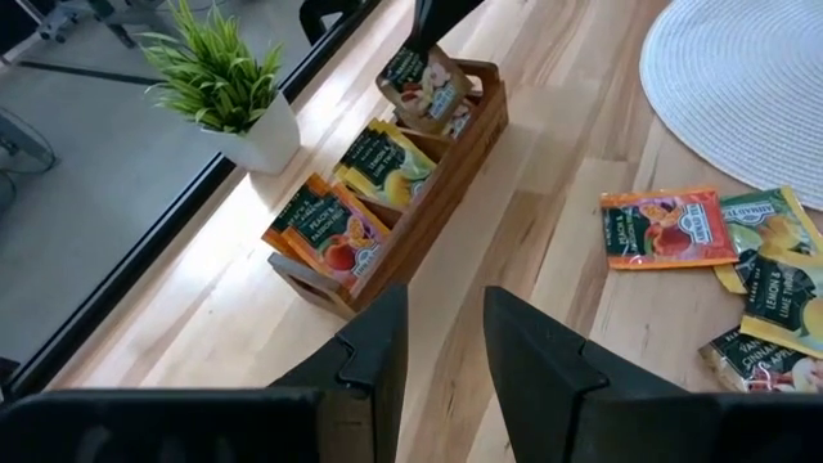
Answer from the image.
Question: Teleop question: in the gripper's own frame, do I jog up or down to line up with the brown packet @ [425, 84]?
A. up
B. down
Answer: A.

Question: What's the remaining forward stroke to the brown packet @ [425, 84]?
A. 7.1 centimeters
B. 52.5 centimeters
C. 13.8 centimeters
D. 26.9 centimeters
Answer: D.

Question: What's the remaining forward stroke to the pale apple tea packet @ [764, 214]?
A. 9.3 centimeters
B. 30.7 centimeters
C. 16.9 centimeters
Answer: C.

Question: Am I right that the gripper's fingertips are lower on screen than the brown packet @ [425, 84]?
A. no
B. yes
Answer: B.

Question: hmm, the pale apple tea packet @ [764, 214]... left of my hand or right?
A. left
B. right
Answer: B.

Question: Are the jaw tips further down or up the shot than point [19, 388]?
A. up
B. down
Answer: A.

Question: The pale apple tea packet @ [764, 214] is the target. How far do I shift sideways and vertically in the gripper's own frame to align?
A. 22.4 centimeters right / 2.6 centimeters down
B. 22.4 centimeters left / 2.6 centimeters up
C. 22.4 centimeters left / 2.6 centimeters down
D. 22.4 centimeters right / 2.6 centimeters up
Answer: A.

